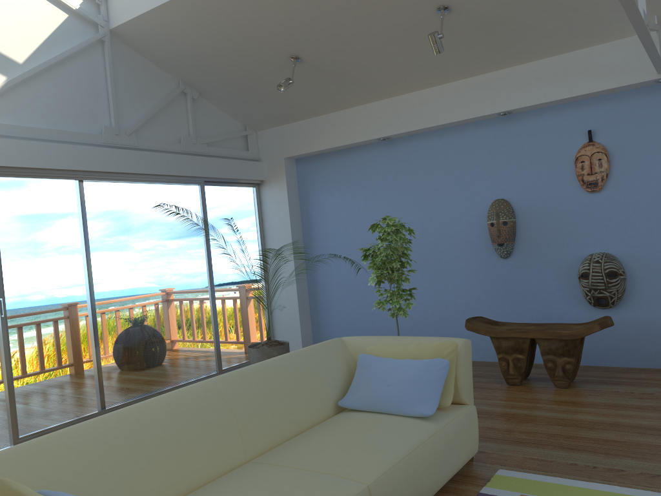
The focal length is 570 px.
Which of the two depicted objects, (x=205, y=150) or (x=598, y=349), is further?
(x=205, y=150)

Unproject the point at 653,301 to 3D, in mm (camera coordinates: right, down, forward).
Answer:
(2534, 418, 4489)

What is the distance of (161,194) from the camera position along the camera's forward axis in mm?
5318

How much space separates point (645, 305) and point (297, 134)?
366 cm

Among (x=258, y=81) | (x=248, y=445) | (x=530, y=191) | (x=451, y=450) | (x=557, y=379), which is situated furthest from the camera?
(x=258, y=81)

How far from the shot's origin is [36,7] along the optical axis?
449 centimetres

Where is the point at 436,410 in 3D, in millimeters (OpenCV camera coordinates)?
(500, 769, 2710)

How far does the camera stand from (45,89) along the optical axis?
177 inches

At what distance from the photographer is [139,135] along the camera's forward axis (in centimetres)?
520

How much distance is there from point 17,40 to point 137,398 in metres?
3.02

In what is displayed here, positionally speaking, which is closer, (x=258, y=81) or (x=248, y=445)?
(x=248, y=445)

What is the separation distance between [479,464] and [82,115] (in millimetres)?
4012

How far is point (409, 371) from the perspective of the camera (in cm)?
291

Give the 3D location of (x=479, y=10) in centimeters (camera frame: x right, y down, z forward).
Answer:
(109, -175, 421)

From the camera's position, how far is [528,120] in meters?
4.94

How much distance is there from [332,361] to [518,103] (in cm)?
290

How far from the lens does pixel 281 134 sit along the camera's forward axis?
6.25 m

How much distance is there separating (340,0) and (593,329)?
9.89ft

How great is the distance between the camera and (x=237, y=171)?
6066mm

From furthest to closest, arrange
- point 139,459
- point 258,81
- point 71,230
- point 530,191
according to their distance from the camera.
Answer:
point 258,81 > point 530,191 > point 71,230 > point 139,459

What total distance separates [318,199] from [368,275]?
1.02 m

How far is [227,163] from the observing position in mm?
5953

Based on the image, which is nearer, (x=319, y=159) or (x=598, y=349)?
(x=598, y=349)
